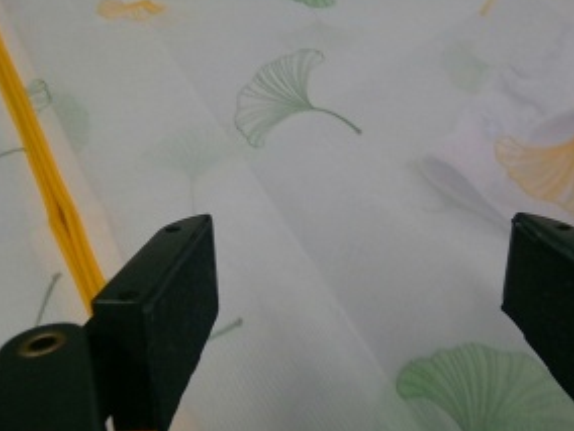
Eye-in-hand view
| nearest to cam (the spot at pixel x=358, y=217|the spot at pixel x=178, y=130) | the spot at pixel x=358, y=217 |
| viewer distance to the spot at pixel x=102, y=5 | 266 mm |
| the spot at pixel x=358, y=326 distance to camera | 156 mm |
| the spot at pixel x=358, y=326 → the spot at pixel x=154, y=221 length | 92 mm |
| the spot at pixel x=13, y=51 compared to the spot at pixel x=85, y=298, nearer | the spot at pixel x=85, y=298 |
